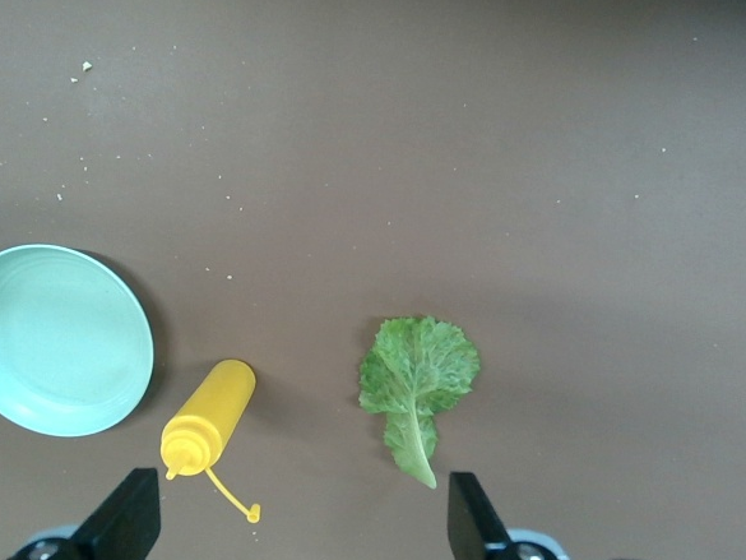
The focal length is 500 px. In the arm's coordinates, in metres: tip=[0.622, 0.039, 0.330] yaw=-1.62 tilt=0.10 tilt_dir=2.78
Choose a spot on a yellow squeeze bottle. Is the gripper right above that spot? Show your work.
Yellow squeeze bottle: pixel (198, 434)
Going straight down, the gripper lands at: (336, 295)
Offset right in the image ≈ -0.096 m
Offset up in the image ≈ -0.071 m
Image right, in the arm's axes = (cos(yaw), sin(yaw)) = (cos(-1.62), sin(-1.62)) = (-0.049, -0.999)
Image up, in the arm's axes = (-sin(yaw), cos(yaw)) = (0.999, -0.049)
Move = offset right × image right + offset up × image up = -0.096 × (-0.049, -0.999) + (-0.071) × (0.999, -0.049) = (-0.066, 0.099) m
New position = tip + move = (0.622, 0.039) + (-0.066, 0.099) = (0.556, 0.138) m
Length of the move = √((-0.066)² + 0.099²) = 0.119 m
Lined up (within 0.02 m)? 0.119 ≥ 0.02, so no
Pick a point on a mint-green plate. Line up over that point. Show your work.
Mint-green plate: pixel (52, 333)
Going straight down, the gripper lands at: (336, 295)
Offset right in the image ≈ -0.288 m
Offset up in the image ≈ -0.038 m
Image right, in the arm's axes = (cos(yaw), sin(yaw)) = (cos(-1.62), sin(-1.62)) = (-0.049, -0.999)
Image up, in the arm's axes = (-sin(yaw), cos(yaw)) = (0.999, -0.049)
Move = offset right × image right + offset up × image up = -0.288 × (-0.049, -0.999) + (-0.038) × (0.999, -0.049) = (-0.024, 0.290) m
New position = tip + move = (0.622, 0.039) + (-0.024, 0.290) = (0.598, 0.329) m
Length of the move = √((-0.024)² + 0.290²) = 0.291 m
Lined up before the move (within 0.02 m)? 0.291 ≥ 0.02, so no
